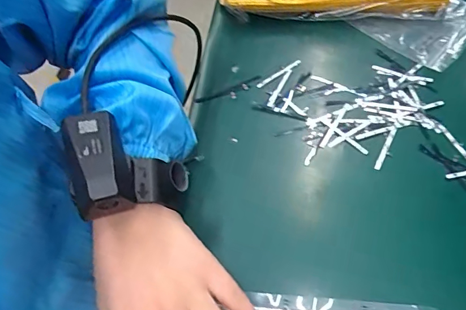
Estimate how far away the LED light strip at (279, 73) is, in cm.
42.5
